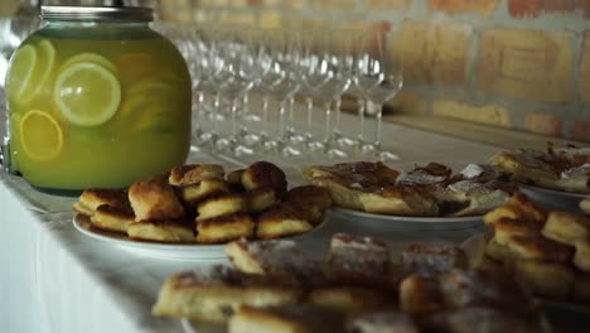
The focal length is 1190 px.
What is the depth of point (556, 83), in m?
2.096
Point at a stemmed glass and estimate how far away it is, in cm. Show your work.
Location: (377, 83)
Endpoints: (375, 157), (378, 30)
Apparent size = √((378 - 375)² + (157 - 30)²) = 127 px
Actual size ≈ 19.6 cm
Depth = focal length · actual size / apparent size = 1190 · 19.6 / 127 = 183.7 cm
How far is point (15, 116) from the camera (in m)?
1.473
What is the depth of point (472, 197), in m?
1.284
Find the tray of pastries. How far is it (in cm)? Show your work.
Location: (199, 210)
Endpoints: (76, 220), (330, 202)
Apparent size = √((330 - 76)² + (220 - 202)²) = 255 px
Actual size ≈ 26.1 cm
Depth = focal length · actual size / apparent size = 1190 · 26.1 / 255 = 121.8 cm
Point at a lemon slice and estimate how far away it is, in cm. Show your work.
Location: (87, 93)
Endpoints: (56, 82), (117, 105)
Apparent size = √((117 - 56)² + (105 - 82)²) = 65 px
Actual size ≈ 7.9 cm
Depth = focal length · actual size / apparent size = 1190 · 7.9 / 65 = 144.6 cm
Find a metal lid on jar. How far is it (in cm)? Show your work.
Location: (97, 13)
Endpoints: (40, 13), (153, 14)
Apparent size = √((153 - 40)² + (14 - 13)²) = 113 px
Actual size ≈ 13.6 cm
Depth = focal length · actual size / apparent size = 1190 · 13.6 / 113 = 143.2 cm
